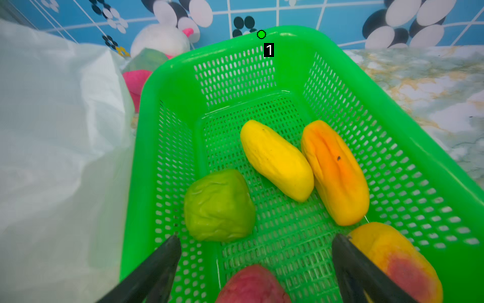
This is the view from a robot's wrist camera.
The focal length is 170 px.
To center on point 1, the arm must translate right.
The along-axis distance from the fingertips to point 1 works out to 249 mm.
